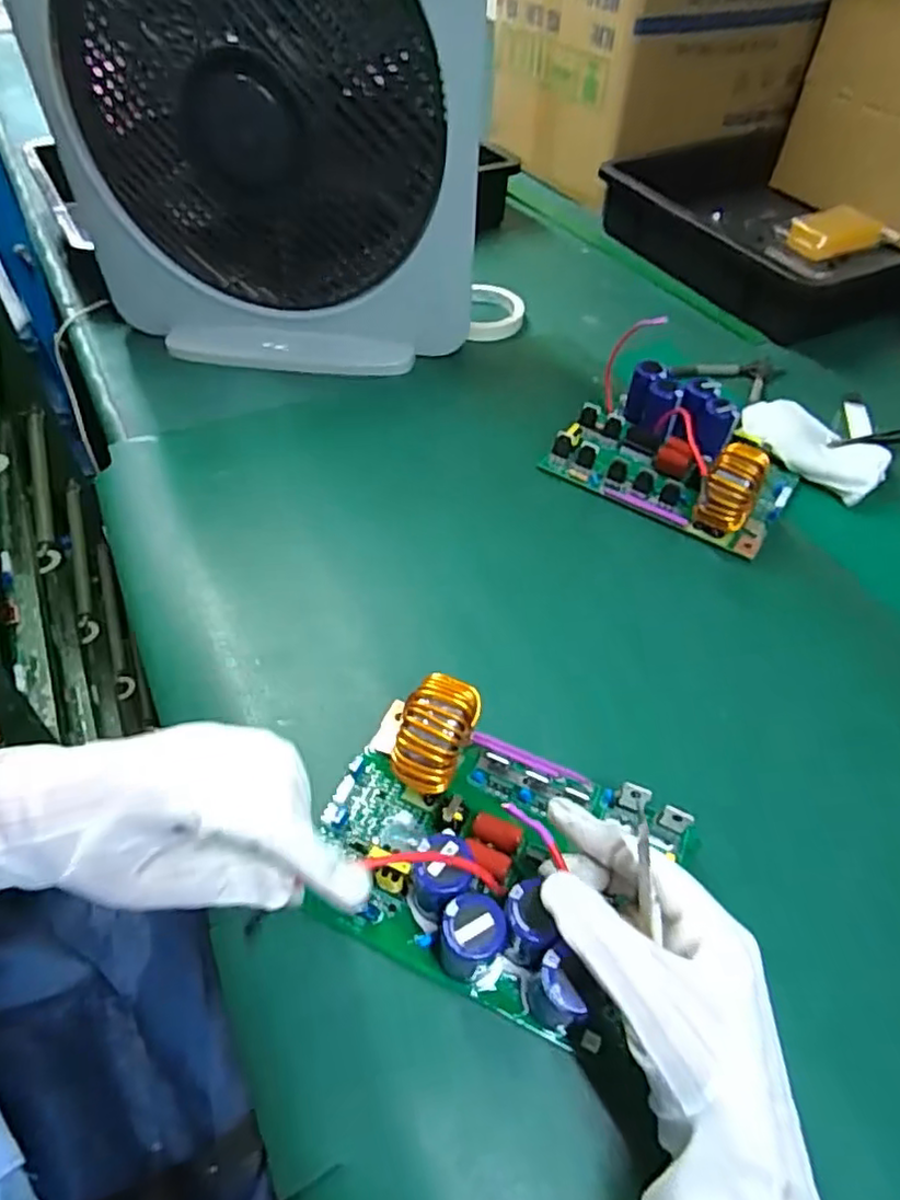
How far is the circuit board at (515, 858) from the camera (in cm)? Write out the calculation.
Edge pixels: (395, 700), (682, 862)
Actual size ≈ 17.5 cm
Apparent size = √((682 - 395)² + (862 - 700)²) = 330 px
Focal length ≈ 680 px
Depth = focal length × actual size / apparent size = 680 × 17.5 / 330 = 36.1 cm
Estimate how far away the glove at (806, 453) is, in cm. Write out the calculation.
Edge pixels: (741, 412), (882, 482)
Actual size ≈ 14.3 cm
Apparent size = √((882 - 741)² + (482 - 412)²) = 157 px
Depth = focal length × actual size / apparent size = 680 × 14.3 / 157 = 61.9 cm
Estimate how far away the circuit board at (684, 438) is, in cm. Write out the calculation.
Edge pixels: (585, 402), (793, 494)
Actual size ≈ 19.5 cm
Apparent size = √((793 - 585)² + (494 - 402)²) = 227 px
Depth = focal length × actual size / apparent size = 680 × 19.5 / 227 = 58.4 cm
